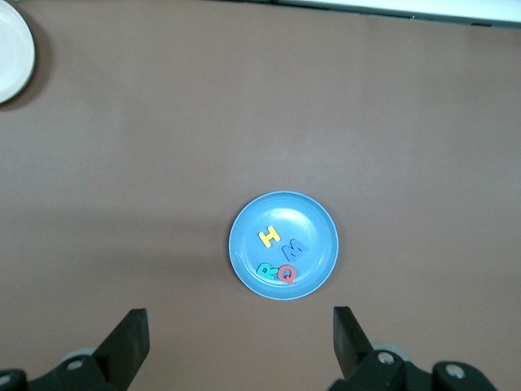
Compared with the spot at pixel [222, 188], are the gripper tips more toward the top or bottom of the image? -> Bottom.
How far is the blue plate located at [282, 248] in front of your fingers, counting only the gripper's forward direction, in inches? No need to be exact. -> ~16 inches.
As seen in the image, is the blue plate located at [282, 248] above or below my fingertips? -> Above.
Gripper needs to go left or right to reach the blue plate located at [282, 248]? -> Right.
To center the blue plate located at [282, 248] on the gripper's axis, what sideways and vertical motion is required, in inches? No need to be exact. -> Right by 2 inches and down by 3 inches.
